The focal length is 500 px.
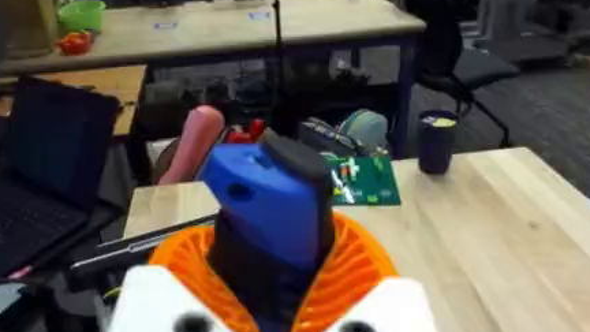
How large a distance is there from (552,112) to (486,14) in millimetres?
1184

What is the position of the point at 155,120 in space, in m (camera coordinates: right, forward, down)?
(-0.792, 2.789, -0.254)

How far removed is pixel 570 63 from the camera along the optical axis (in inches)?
150.55

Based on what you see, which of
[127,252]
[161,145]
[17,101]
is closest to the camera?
[127,252]

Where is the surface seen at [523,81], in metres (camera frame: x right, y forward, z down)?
(1.581, 3.598, -0.585)

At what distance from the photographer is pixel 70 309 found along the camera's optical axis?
29.9cm

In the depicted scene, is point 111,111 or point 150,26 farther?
point 150,26

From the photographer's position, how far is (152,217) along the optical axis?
2.794 ft

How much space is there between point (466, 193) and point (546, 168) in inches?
7.05

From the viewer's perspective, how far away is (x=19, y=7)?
81.75 inches

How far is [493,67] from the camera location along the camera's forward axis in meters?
2.661

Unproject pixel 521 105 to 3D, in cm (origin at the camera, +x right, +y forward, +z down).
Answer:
(141.1, 324.3, -37.4)

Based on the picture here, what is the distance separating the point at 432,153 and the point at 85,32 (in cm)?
198.6

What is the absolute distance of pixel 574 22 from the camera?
4.049 m

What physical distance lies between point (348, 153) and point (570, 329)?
0.620 metres

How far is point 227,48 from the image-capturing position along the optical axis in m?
2.178

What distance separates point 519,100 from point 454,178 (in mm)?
2673

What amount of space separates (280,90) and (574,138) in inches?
65.50

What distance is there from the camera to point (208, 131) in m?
1.130

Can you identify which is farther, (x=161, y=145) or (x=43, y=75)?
(x=43, y=75)

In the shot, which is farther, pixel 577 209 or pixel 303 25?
pixel 303 25

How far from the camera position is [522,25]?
12.932ft

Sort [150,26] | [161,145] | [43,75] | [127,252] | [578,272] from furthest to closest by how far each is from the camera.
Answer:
[150,26] → [43,75] → [161,145] → [578,272] → [127,252]
